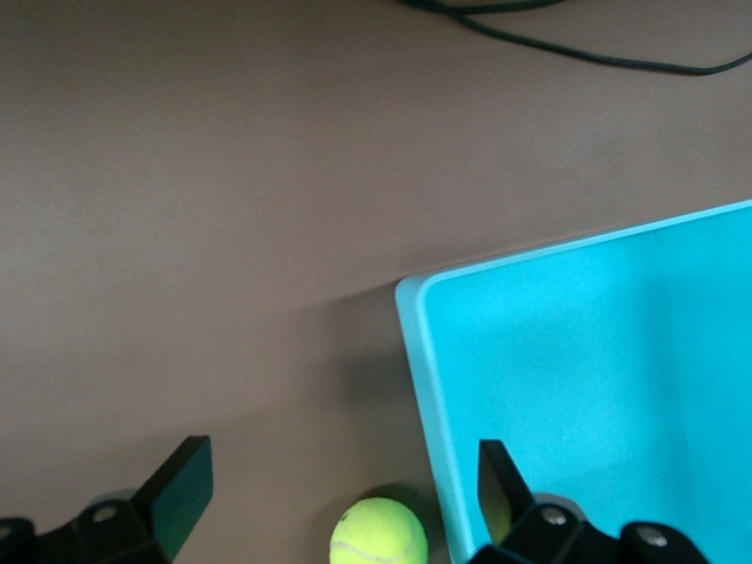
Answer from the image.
Ignoring sideways offset, the cyan plastic bin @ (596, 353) is ahead of the fingertips along the gripper's axis by 0.20m.
Lining the jaws up with the fuzzy yellow-green tennis ball requires a translation of 0.01m to the right and 0.12m down.
In this image, the cyan plastic bin sits on the gripper's right.
